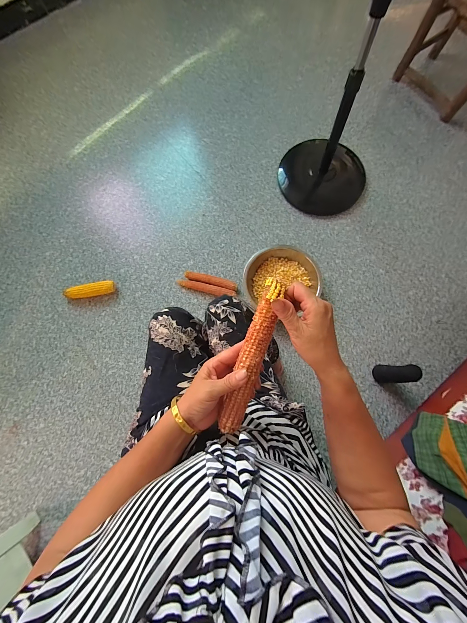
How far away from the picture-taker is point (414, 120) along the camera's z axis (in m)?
1.167

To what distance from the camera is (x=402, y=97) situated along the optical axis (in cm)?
120.5

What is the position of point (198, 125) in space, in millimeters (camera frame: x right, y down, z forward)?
(-167, -890, 1174)

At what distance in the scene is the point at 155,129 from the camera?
1.165 metres

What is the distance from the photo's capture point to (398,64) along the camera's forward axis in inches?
47.30

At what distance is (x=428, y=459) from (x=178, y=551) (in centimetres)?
54.9

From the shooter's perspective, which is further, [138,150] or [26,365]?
[138,150]

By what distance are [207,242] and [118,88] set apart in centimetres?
100.0

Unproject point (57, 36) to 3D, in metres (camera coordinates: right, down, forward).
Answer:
(-0.982, -1.528, 1.369)

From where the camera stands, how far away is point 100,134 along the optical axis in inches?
46.33

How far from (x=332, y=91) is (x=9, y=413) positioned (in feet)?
6.449

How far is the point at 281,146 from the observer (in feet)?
3.688

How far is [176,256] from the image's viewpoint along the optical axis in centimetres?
100.4

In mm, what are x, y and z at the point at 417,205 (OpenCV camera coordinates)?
(778, -449, 1041)

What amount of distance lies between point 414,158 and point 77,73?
1741 millimetres

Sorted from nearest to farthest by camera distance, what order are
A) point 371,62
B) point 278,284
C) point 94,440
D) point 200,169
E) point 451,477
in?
point 278,284 → point 451,477 → point 94,440 → point 200,169 → point 371,62

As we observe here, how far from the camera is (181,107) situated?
1.201m

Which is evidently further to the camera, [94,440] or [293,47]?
[293,47]

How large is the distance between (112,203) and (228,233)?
1.735ft

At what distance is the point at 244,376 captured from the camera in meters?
0.309

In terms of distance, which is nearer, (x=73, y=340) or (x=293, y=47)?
(x=73, y=340)

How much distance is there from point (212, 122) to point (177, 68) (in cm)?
42.1

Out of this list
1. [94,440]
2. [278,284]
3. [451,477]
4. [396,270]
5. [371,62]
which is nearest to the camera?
[278,284]
